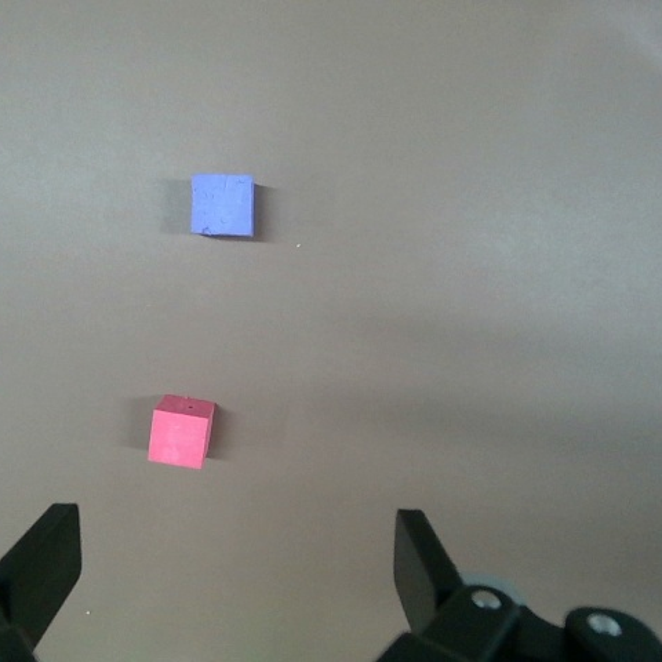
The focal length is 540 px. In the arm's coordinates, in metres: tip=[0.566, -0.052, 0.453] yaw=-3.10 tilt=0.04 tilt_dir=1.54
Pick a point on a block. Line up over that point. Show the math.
Block: pixel (182, 419)
Where the gripper would land: (264, 342)
Gap right in the picture ≈ -0.089 m
Gap up in the picture ≈ -0.075 m
Picture right, in the arm's axes = (cos(yaw), sin(yaw)) = (cos(-3.10), sin(-3.10)) = (-0.999, -0.042)
Picture up, in the arm's axes = (-sin(yaw), cos(yaw)) = (0.042, -0.999)
Move = gap right × picture right + gap up × picture up = -0.089 × (-0.999, -0.042) + (-0.075) × (0.042, -0.999) = (0.086, 0.079) m
New position = tip + move = (0.566, -0.052) + (0.086, 0.079) = (0.652, 0.027) m
Distance to move = √(0.086² + 0.079²) = 0.117 m
Lined up already (within 0.02 m)? 0.117 ≥ 0.02, so no
